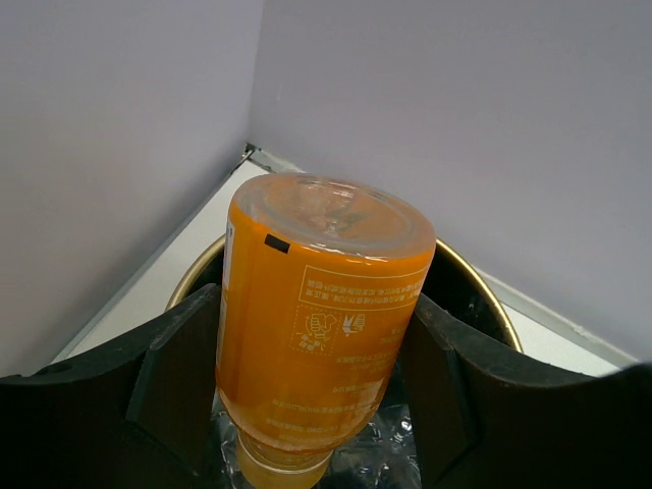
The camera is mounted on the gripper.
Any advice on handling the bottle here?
Grip it gently but firmly around the sides so the plastic doesn't crush or slip, and keep it over the bin until release.

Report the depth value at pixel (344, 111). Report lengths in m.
0.545 meters

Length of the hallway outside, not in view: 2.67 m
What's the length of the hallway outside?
2.67 m

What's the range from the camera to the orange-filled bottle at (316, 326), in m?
0.101 meters

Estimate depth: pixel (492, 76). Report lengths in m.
0.430 meters

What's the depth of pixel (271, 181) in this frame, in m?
0.129 meters

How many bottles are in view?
one

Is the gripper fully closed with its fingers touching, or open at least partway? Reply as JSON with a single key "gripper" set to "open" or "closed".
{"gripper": "open"}

